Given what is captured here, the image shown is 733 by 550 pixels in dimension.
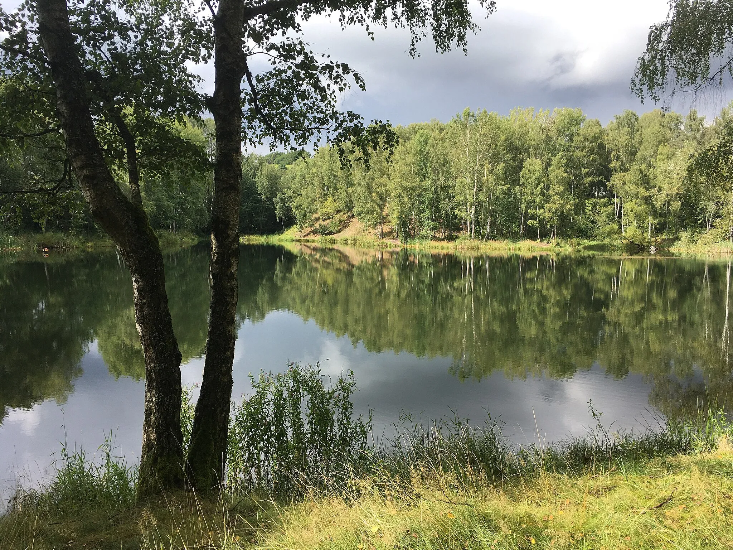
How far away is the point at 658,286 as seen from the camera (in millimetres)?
22469

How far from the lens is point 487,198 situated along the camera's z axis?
48.7 meters

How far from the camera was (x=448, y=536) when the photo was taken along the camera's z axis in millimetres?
2629

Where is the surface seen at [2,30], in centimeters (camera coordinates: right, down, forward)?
(-311, -209, 362)

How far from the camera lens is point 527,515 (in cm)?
299

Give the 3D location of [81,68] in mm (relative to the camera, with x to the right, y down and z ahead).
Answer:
(-2417, -1749, 3596)

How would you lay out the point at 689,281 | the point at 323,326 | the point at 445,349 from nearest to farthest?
the point at 445,349 → the point at 323,326 → the point at 689,281

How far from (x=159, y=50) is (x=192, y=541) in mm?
4426

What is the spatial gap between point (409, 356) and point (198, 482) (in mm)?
8032

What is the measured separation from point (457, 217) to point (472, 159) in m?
8.09

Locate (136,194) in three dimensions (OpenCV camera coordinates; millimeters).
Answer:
(-2155, -750, 3969)

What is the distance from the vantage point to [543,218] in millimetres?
48062

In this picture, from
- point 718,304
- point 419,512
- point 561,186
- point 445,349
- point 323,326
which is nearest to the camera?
point 419,512

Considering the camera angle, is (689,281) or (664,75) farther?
(689,281)

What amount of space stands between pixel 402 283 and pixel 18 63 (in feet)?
70.4

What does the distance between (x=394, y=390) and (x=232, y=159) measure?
6369 mm

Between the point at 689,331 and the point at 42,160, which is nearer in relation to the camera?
the point at 42,160

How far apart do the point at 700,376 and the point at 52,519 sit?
12380 mm

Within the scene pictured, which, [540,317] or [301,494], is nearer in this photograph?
[301,494]

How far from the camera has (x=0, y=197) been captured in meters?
4.73

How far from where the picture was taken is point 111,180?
3.75 metres

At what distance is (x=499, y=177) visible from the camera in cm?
4822

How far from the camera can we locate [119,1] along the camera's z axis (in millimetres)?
4262
